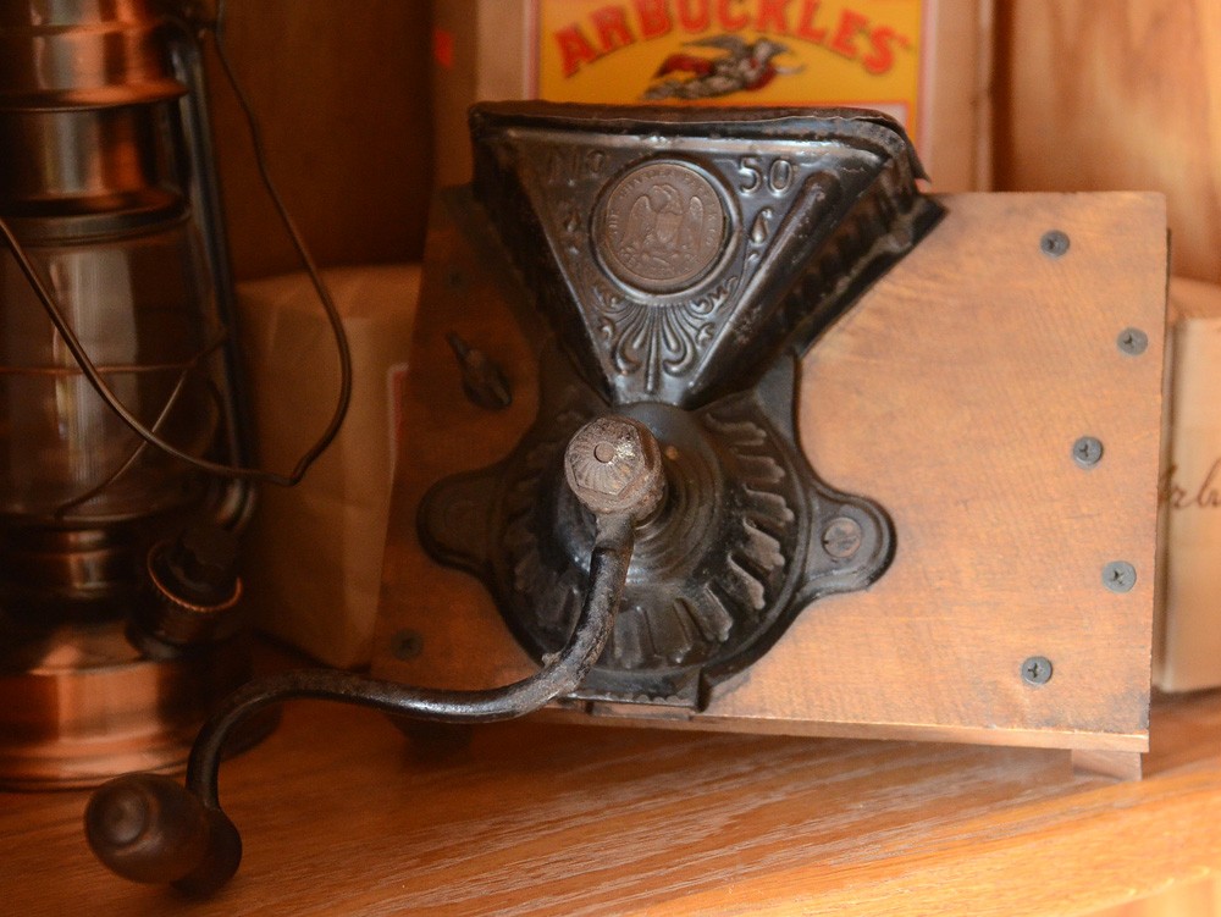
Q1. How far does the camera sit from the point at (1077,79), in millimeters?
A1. 859 millimeters

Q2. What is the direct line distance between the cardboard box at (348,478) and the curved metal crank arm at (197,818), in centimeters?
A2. 19.7 centimeters

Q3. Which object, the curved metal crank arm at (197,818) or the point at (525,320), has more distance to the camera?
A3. the point at (525,320)

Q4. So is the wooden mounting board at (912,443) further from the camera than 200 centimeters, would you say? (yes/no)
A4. no

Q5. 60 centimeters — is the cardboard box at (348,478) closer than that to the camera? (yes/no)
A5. no

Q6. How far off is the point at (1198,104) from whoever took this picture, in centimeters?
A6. 81.2 centimeters

